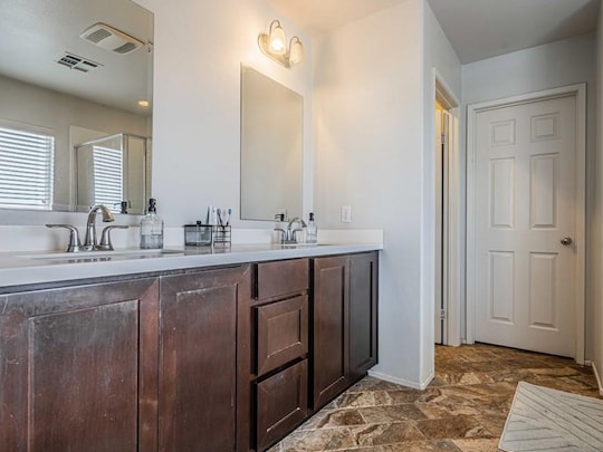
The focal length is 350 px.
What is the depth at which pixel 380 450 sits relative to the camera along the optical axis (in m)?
1.53

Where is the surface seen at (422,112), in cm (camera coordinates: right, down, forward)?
(75, -71, 216)

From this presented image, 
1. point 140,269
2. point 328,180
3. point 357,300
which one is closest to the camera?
point 140,269

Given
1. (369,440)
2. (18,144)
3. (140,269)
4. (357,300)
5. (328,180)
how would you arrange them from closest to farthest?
(140,269) < (18,144) < (369,440) < (357,300) < (328,180)

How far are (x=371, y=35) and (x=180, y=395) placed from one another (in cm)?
237

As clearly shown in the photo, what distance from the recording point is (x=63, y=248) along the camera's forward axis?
1.34m

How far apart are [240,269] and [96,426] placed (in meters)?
0.60

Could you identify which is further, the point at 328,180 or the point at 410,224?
the point at 328,180

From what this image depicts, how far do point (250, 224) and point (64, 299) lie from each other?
137 centimetres

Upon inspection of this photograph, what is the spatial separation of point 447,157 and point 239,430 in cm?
265

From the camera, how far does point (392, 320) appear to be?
2.25 m

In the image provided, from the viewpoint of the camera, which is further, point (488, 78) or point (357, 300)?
point (488, 78)

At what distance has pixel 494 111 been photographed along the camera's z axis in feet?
9.71

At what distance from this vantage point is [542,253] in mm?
2735

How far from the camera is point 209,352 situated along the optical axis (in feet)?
3.78

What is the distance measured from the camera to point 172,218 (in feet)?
5.58

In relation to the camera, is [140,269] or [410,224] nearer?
[140,269]

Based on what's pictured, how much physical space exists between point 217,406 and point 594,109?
311cm

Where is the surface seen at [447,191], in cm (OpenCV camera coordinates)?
(126, -30, 299)

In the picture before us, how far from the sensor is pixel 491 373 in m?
2.35

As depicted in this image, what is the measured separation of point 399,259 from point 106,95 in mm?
1781

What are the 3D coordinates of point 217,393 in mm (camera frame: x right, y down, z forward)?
(-281, 561, 1179)

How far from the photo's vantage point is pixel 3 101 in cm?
122
